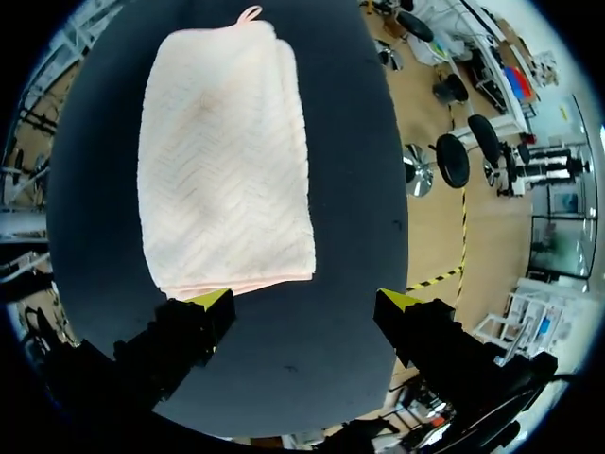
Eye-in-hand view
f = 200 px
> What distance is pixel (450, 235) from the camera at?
approximately 1241 millimeters
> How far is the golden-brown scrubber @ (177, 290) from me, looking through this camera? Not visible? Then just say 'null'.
null
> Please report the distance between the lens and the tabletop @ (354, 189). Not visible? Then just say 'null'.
approximately 252 millimeters
